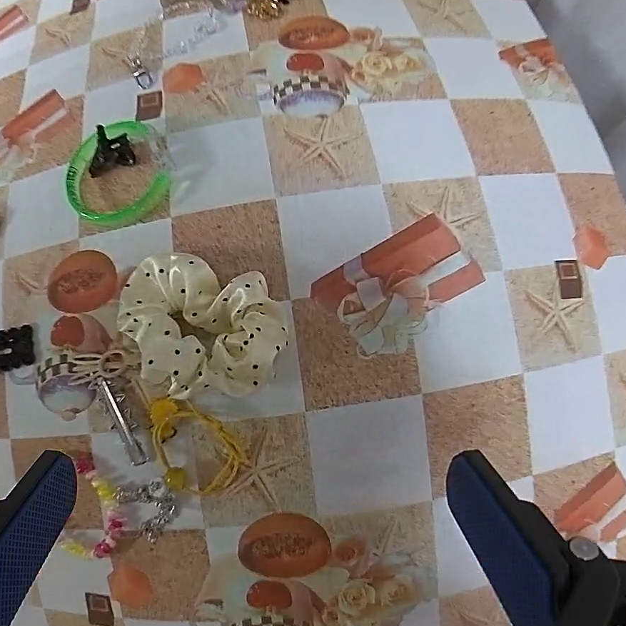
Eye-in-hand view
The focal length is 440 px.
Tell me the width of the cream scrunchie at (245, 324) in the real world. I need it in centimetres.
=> It's about 6.8 centimetres across.
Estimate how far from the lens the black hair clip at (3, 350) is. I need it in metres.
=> 0.265 metres from the camera.
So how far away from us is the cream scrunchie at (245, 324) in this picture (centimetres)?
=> About 21.2 centimetres from the camera.
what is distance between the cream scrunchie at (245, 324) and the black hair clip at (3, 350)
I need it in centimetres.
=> Close to 17.7 centimetres.
